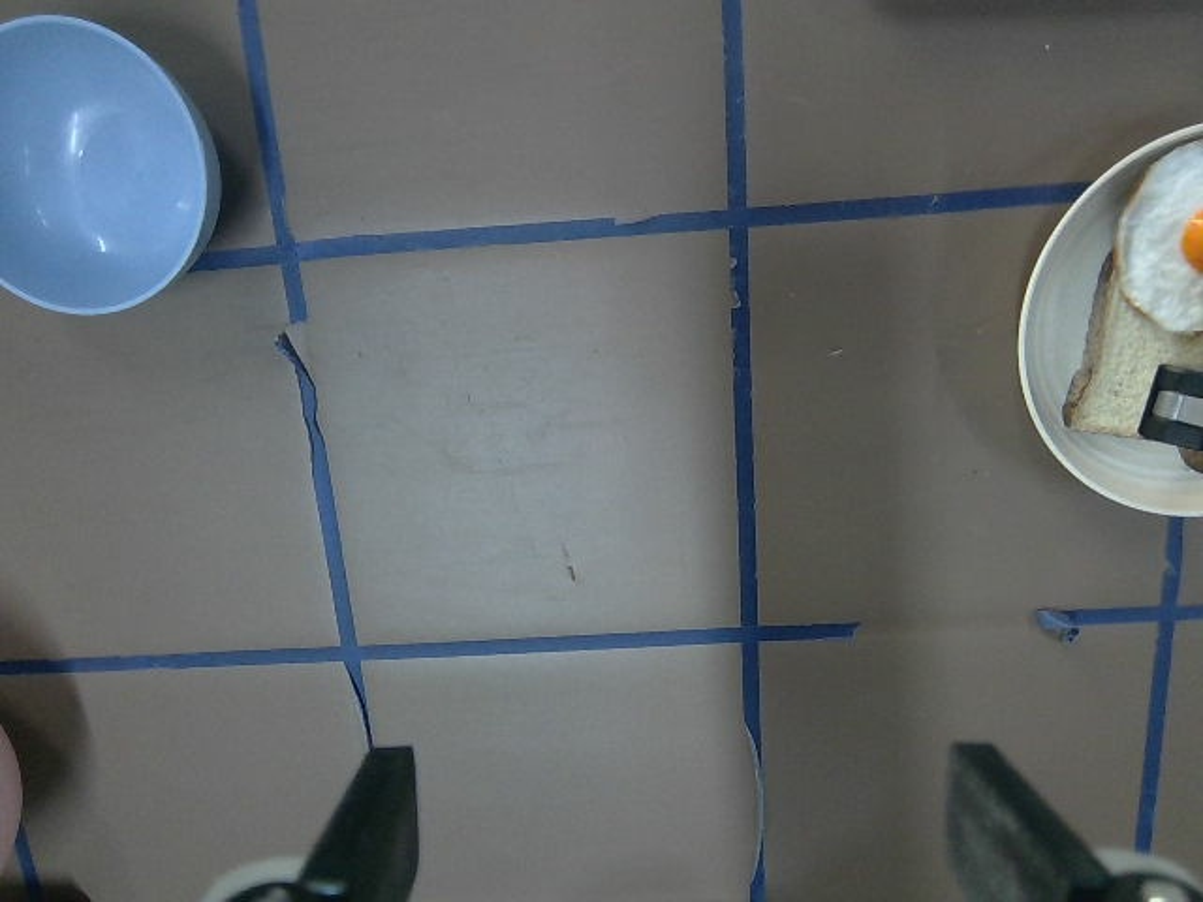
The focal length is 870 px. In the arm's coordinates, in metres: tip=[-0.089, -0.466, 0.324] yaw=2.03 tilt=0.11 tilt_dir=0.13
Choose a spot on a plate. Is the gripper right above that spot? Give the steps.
Plate: pixel (1138, 474)
Where the gripper would land: (652, 430)
Error right in the image ≈ 0.259 m
Error up in the image ≈ -0.025 m
Image right, in the arm's axes = (cos(yaw), sin(yaw)) = (cos(2.03), sin(2.03)) = (-0.443, 0.896)
Image up, in the arm's axes = (-sin(yaw), cos(yaw)) = (-0.896, -0.443)
Move = error right × image right + error up × image up = 0.259 × (-0.443, 0.896) + (-0.025) × (-0.896, -0.443) = (-0.092, 0.243) m
Goal = tip + move = (-0.089, -0.466) + (-0.092, 0.243) = (-0.181, -0.223) m
Length of the move = √((-0.092)² + 0.243²) = 0.260 m
Lined up (within 0.02 m)? 0.260 ≥ 0.02, so no
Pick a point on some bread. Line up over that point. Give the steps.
Bread: pixel (1130, 346)
Where the gripper would land: (652, 430)
Error right in the image ≈ 0.244 m
Error up in the image ≈ 0.044 m
Image right, in the arm's axes = (cos(yaw), sin(yaw)) = (cos(2.03), sin(2.03)) = (-0.443, 0.896)
Image up, in the arm's axes = (-sin(yaw), cos(yaw)) = (-0.896, -0.443)
Move = error right × image right + error up × image up = 0.244 × (-0.443, 0.896) + 0.044 × (-0.896, -0.443) = (-0.148, 0.199) m
Goal = tip + move = (-0.089, -0.466) + (-0.148, 0.199) = (-0.237, -0.267) m
Length of the move = √((-0.148)² + 0.199²) = 0.248 m
Lined up to begin with (within 0.02 m)? 0.248 ≥ 0.02, so no
